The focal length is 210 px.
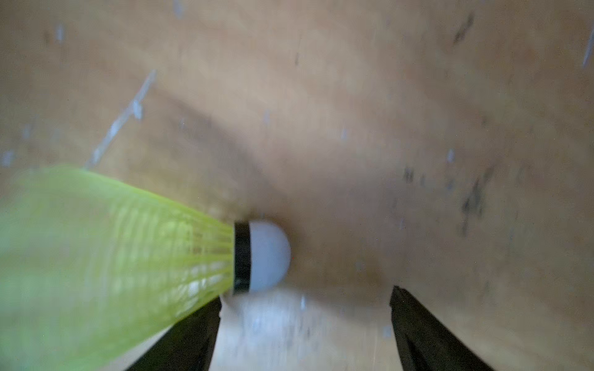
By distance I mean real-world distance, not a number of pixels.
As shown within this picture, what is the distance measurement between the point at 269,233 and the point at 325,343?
64mm

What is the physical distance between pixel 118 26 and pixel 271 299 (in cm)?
13.7

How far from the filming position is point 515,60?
10.1 cm

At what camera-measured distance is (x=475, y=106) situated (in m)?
0.102

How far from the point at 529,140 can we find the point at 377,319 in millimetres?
114

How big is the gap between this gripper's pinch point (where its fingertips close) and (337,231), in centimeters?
3.6

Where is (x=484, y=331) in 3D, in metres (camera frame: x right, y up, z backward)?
(0.099, -0.073, -0.110)

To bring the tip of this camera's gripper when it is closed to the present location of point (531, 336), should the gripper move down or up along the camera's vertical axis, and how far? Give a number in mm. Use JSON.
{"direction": "down", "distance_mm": 26}

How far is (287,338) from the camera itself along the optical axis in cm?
10.5

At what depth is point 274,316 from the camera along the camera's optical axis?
0.342 feet

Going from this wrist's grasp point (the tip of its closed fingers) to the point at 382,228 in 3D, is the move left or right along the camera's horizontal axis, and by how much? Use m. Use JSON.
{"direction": "right", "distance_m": 0.041}

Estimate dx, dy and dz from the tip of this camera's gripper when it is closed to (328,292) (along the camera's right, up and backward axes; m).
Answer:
(0.015, 0.000, -0.010)

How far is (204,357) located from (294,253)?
0.052 meters

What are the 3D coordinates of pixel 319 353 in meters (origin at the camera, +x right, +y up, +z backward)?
(0.011, -0.081, -0.107)

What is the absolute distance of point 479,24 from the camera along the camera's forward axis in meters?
0.099

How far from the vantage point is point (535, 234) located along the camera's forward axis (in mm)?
108

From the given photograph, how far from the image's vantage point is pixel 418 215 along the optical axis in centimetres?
10.4

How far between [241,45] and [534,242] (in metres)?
0.173

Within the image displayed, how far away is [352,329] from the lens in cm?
10.7

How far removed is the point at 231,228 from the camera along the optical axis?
9.8 centimetres

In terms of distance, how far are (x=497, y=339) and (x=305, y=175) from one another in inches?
5.19

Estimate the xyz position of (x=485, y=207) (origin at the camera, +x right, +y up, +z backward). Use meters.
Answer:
(0.095, -0.011, -0.105)
